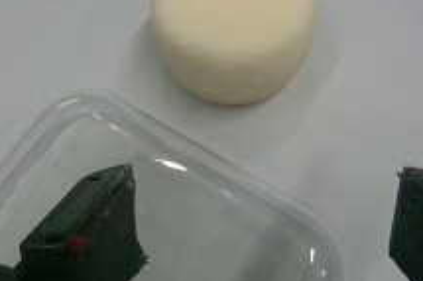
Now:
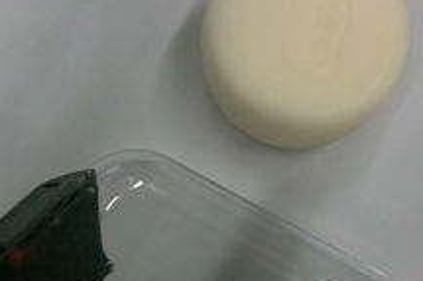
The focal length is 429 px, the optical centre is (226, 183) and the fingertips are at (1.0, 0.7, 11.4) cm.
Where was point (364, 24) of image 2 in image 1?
out of view
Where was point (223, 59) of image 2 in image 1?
[164, 19]
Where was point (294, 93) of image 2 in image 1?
[215, 33]
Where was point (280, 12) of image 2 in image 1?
out of view
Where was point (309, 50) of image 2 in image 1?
[230, 6]
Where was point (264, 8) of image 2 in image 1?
out of view
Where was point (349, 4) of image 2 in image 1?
out of view
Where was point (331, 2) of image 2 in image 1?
out of view
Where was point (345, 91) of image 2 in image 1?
[258, 32]
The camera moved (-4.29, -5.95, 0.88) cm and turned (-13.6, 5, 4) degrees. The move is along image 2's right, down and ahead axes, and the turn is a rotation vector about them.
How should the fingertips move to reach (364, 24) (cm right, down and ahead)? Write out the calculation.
Match in image 1: out of view, so can't triangulate
Estimated depth ≈ 12.7 cm
Right of the camera = (x - centre x) * depth / focal length = (364 - 226) * 12.7 / 429 = 4.1 cm
Down from the camera = (y - centre y) * depth / focal length = (24 - 183) * 12.7 / 429 = -4.7 cm
From the fingertips = (right, down, depth) - fingertips = (4.1, -4.7, 12.7) - (1.0, 0.7, 11.4) = (3.1, -5.4, 1.3) cm
Would the fingertips close on that exact spot? no
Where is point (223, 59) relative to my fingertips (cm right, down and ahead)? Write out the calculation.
Match in image 1: (164, 19)
Lens distortion: small
Without the rotation = (164, 19) rotated by (13.6, -5, -4) degrees = (97, -110)
Parallax in y = -110 - 59 = -169 px
Pixels from centre = -110 - 183 = -293 px
Depth = (focal length * move down - pixels from centre * move ahead) / parallax = (429 * (-5.95) - (-293) * 0.88) / (-169) = (-2552.55 - (-257.84)) / (-169) = -2294.71 / (-169) = 13.6 cm
Right of the camera = (x - centre x) * depth / focal length = (223 - 226) * 13.6 / 429 = -0.1 cm
Down from the camera = (y - centre y) * depth / focal length = (59 - 183) * 13.6 / 429 = -3.9 cm
From the fingertips = (right, down, depth) - fingertips = (-0.1, -3.9, 13.6) - (1.0, 0.7, 11.4) = (-1.1, -4.6, 2.2) cm
Would the fingertips close on that exact spot? no
